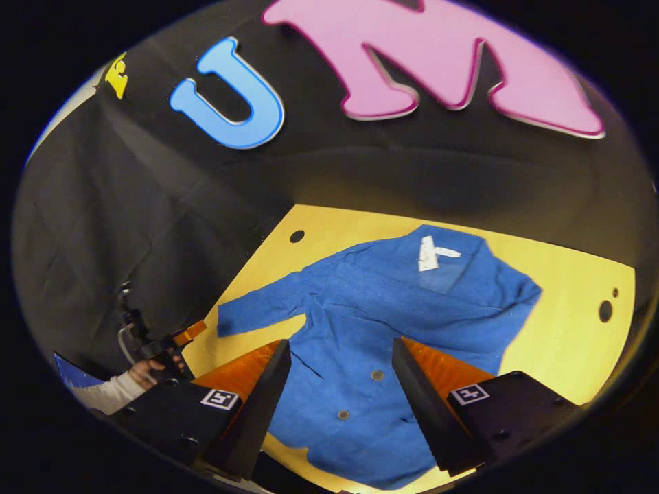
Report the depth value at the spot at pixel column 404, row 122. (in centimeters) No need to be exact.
around 27 cm
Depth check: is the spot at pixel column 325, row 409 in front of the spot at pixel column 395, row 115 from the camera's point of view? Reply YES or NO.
NO
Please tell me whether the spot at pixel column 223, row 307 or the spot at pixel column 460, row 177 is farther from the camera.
the spot at pixel column 223, row 307
